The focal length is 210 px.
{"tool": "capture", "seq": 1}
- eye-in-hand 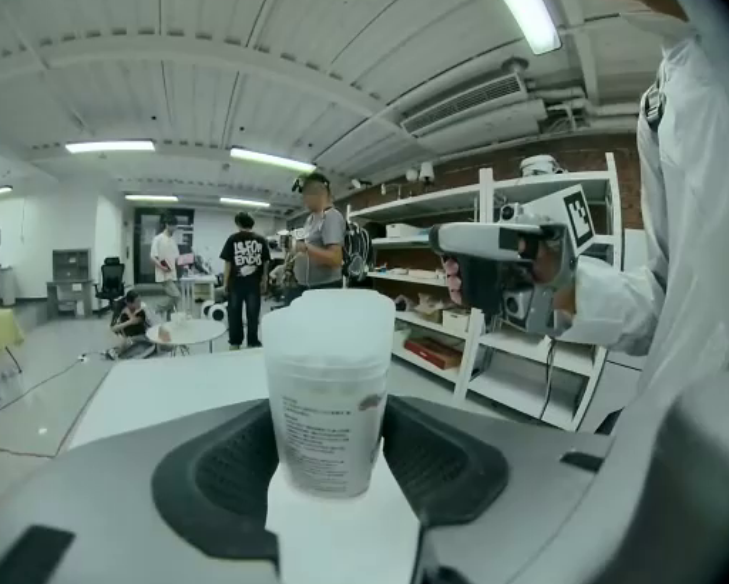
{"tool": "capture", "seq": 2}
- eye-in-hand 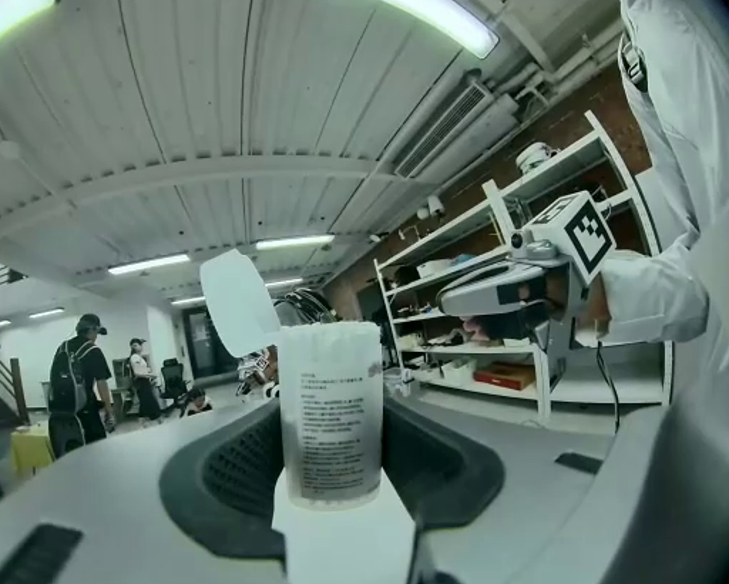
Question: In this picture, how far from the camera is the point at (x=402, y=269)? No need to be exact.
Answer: About 3.5 metres from the camera.

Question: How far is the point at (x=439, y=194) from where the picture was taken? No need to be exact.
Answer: It's about 3.2 metres away.

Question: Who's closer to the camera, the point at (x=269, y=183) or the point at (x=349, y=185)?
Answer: That's the point at (x=269, y=183).

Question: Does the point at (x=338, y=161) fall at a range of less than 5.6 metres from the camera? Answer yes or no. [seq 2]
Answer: Yes

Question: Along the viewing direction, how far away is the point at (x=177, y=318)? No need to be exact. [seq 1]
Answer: That's 1.1 metres.

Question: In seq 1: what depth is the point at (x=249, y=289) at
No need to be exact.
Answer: Close to 2.3 metres.

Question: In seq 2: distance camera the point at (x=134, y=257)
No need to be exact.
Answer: About 2.5 metres.

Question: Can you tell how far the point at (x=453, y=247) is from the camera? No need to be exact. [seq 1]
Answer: Estimated at 0.2 metres.

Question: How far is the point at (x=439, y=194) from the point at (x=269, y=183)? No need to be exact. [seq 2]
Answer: Straight line: 2.5 metres.

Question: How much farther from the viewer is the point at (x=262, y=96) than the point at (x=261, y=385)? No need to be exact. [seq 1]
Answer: 1.3 metres behind.

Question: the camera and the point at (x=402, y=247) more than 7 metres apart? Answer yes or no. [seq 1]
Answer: No

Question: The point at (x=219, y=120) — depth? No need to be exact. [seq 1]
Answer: Looks like 2.1 metres.

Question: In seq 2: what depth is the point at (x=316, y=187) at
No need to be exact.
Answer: About 2.8 metres from the camera.

